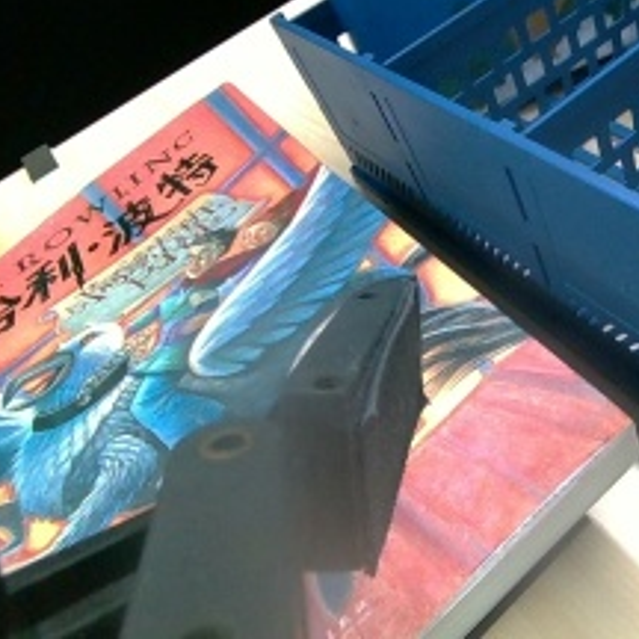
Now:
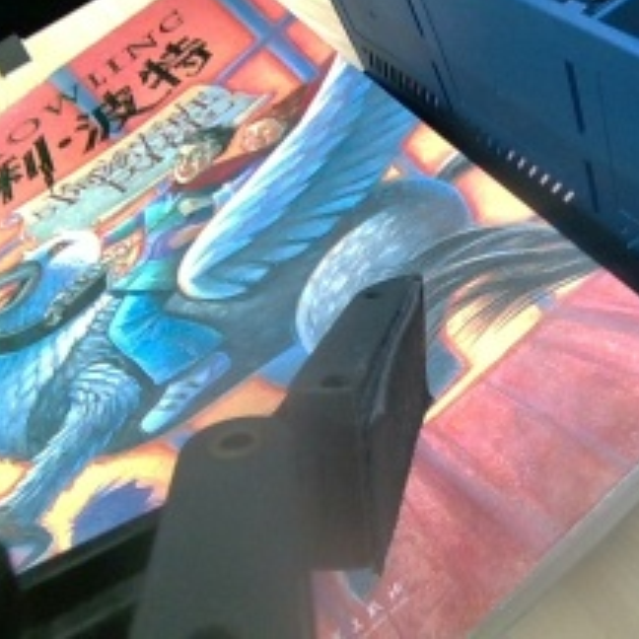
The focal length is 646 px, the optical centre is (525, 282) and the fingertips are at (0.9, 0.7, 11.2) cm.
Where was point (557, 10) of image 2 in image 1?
[493, 128]
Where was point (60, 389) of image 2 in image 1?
[90, 458]
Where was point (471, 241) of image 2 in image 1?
[429, 318]
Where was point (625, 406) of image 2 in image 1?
[544, 449]
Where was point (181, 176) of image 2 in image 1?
[192, 272]
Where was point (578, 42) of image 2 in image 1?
[511, 153]
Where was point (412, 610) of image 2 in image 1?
[374, 621]
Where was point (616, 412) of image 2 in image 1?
[537, 454]
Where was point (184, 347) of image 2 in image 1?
[194, 418]
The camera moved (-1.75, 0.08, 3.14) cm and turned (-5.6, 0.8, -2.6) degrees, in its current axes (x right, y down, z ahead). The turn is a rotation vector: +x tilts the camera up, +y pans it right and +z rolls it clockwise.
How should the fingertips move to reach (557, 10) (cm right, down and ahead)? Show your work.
In image 1: (493, 128)
Lens distortion: small
Without the rotation = (493, 128) rotated by (5.6, -0.8, 2.6) degrees = (492, 58)
Shift in x = 492 - 557 = -65 px
Pixels from centre = 492 - 525 = -33 px
Depth = (focal length * move right - pixels from centre * move ahead) / shift = (646 * (-1.75) - (-33) * 3.14) / (-65) = (-1130.5 - (-103.62)) / (-65) = -1026.88 / (-65) = 15.8 cm
Right of the camera = (x - centre x) * depth / focal length = (557 - 525) * 15.8 / 646 = 0.8 cm
Down from the camera = (y - centre y) * depth / focal length = (10 - 282) * 15.8 / 646 = -6.7 cm
Offset = (right, down, depth) - fingertips = (0.8, -6.7, 15.8) - (0.9, 0.7, 11.2) = (-0.1, -7.4, 4.6) cm
Would closing now pinch that exact spot? no
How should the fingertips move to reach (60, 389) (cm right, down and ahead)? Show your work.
In image 1: (90, 458)
Lens distortion: small, but the shift is too small to rely on once the turn is undone
Depth by eye: about 15.2 cm
Right of the camera: about -11.1 cm
Down from the camera: about 2.5 cm
Offset = (right, down, depth) - fingertips = (-11.1, 2.5, 15.2) - (0.9, 0.7, 11.2) = (-12.0, 1.8, 4.0) cm
Would closing now pinch that exact spot? no
